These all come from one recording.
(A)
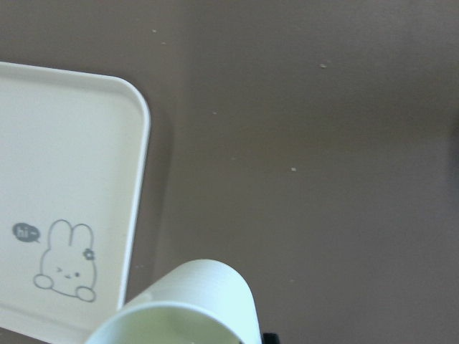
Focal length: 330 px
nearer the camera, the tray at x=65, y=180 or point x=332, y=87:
point x=332, y=87
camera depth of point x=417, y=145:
22.5 cm
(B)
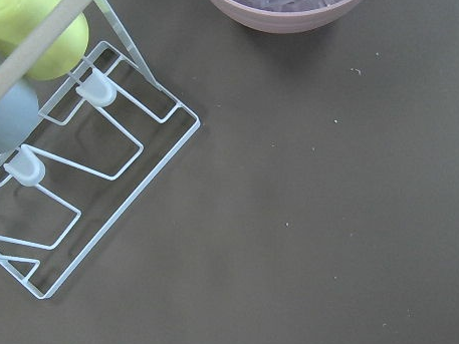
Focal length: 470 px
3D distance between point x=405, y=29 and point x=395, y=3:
3.0 cm
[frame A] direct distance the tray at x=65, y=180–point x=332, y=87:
22.6 cm
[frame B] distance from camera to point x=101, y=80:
32.2 cm
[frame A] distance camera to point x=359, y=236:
23.3 cm
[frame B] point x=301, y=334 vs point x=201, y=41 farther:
point x=201, y=41
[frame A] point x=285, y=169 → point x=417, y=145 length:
9.0 cm
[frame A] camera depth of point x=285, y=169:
24.3 cm
